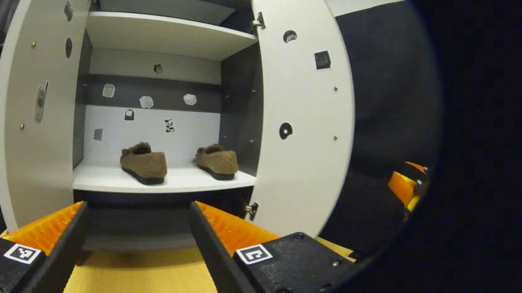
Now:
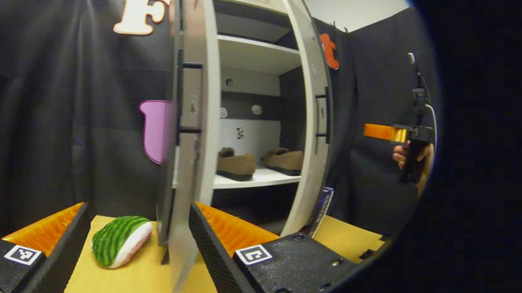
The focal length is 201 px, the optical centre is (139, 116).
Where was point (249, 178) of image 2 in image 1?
[159, 181]
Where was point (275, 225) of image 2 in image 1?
hidden
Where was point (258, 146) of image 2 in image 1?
[191, 141]
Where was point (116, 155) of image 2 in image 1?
hidden
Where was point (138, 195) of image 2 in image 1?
hidden
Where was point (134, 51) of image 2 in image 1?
hidden
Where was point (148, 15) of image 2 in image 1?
hidden
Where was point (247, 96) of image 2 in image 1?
[179, 83]
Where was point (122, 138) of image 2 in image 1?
hidden
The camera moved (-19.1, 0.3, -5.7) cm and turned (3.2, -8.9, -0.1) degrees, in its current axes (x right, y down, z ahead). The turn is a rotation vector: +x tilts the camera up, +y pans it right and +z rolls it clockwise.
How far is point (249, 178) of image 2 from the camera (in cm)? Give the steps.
Match in image 1: (159, 181)
Lens distortion: too large to triangulate
Depth ≈ 47.5 cm
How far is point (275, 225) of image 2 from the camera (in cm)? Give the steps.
Match in image 1: hidden, so can't triangulate
Depth ≈ 43.2 cm
